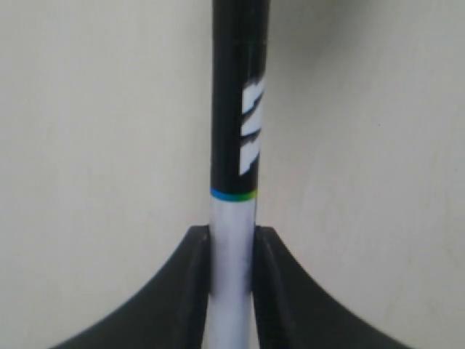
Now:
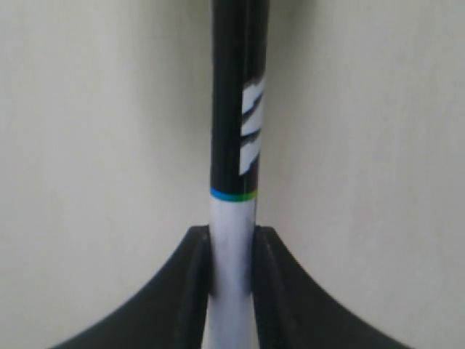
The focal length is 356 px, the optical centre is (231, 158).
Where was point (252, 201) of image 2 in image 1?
moved
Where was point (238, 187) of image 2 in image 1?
moved
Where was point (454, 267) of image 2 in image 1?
out of view
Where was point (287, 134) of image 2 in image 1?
out of view
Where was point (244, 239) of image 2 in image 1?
moved
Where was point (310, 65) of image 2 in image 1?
out of view
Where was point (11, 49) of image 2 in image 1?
out of view
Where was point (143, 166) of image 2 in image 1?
out of view
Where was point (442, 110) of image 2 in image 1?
out of view
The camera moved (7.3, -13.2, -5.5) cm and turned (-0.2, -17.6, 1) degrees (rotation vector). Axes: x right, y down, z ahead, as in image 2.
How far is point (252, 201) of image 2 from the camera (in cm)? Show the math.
Same point in image 1: it moved, so can't triangulate
Depth by eye ≈ 10.4 cm
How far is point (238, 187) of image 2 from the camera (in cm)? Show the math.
Same point in image 1: it moved, so can't triangulate
Depth by eye ≈ 10.0 cm
